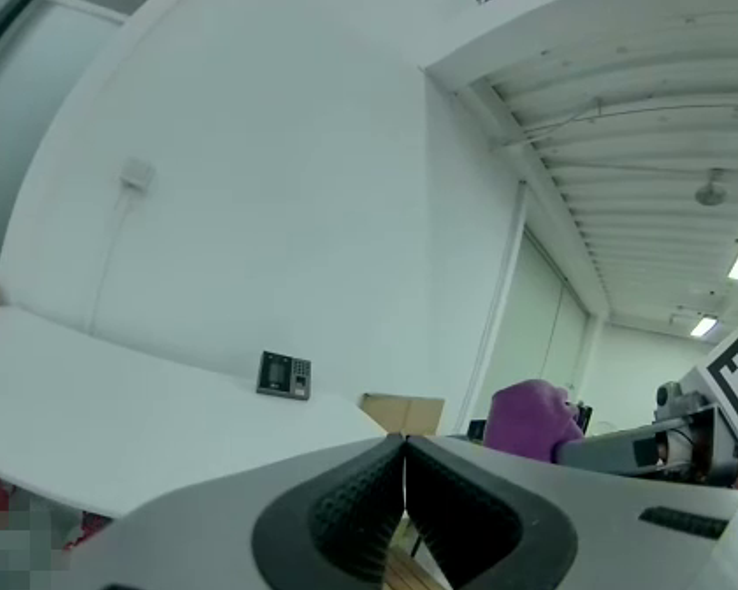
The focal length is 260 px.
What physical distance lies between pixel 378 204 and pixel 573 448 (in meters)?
1.15

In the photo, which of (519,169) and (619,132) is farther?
(519,169)

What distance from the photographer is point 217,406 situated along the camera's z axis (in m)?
0.55

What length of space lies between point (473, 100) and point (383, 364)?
5.309ft

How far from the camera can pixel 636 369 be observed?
3.30 metres

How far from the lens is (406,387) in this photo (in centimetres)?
135.8

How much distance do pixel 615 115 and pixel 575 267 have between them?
7.020ft

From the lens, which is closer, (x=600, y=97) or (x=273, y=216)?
(x=273, y=216)

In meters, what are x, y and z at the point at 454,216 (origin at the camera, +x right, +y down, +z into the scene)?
(0.482, -0.457, 1.448)

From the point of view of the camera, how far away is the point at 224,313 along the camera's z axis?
85.9cm

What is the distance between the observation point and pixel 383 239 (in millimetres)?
1194

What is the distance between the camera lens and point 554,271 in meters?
2.75

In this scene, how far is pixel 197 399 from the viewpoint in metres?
0.55

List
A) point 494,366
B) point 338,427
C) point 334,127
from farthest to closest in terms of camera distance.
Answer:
point 494,366 → point 334,127 → point 338,427

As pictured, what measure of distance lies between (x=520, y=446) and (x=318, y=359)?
969mm

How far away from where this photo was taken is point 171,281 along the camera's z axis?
761 mm

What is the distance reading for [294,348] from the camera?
3.292 feet

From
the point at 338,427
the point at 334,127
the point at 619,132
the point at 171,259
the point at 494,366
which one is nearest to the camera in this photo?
the point at 338,427

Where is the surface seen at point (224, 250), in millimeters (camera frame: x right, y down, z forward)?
(-486, -153, 846)

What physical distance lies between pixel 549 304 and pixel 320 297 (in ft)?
9.45

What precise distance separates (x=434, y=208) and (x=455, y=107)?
2.284 ft

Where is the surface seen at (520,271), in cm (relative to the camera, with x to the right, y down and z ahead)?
(141.5, -24.0, 223.8)
